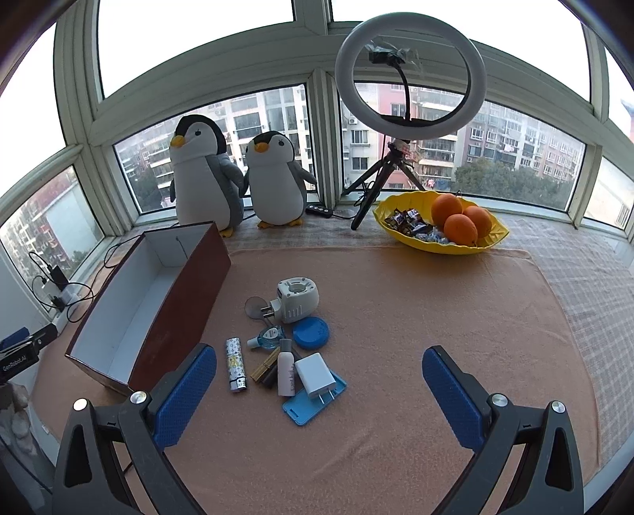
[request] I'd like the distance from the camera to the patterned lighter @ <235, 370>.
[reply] roughly 297 millimeters
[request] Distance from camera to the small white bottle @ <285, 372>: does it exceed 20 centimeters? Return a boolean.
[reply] true
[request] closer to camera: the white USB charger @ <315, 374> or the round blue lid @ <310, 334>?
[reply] the white USB charger
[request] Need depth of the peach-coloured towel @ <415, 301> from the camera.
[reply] roughly 367 millimeters
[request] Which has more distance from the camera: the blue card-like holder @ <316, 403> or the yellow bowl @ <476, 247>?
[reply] the yellow bowl
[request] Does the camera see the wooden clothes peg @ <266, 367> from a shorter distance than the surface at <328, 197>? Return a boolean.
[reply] true
